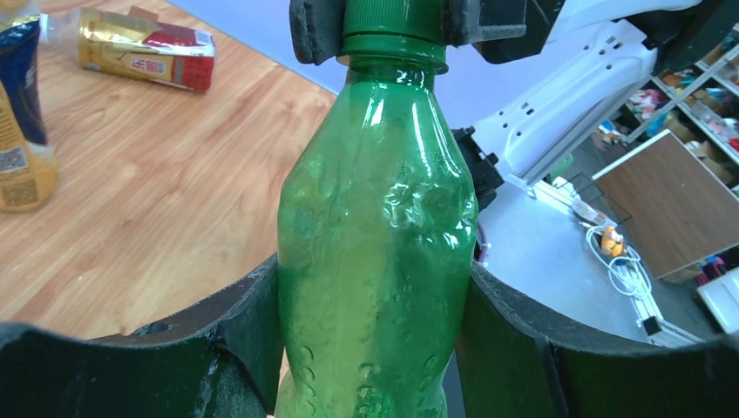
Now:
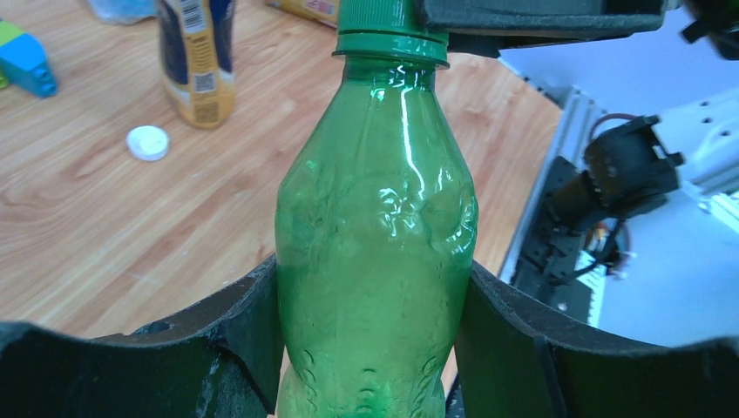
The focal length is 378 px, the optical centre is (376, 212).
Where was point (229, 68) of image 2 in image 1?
[43, 140]
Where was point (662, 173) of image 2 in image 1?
[486, 172]
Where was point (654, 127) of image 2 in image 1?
[472, 136]
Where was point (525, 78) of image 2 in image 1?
hidden
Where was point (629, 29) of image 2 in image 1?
moved
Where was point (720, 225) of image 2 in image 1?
[545, 207]
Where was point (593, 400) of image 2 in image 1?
on the gripper
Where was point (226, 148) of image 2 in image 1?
[56, 229]
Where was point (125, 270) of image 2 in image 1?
out of view
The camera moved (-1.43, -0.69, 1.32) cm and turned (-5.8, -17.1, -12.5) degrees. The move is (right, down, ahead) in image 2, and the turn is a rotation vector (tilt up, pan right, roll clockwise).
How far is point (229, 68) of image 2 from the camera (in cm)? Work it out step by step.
In image 1: (43, 140)
Lens distortion: small
With the camera's turn undone = (43, 140) rotated by (5.8, 17.1, 12.5) degrees = (221, 66)
Shift in x = 221 − 229 = -8 px, too small to triangulate
Depth ≈ 31.9 cm
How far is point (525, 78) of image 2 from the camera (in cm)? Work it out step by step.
In image 1: hidden, so can't triangulate
Depth ≈ 68.5 cm
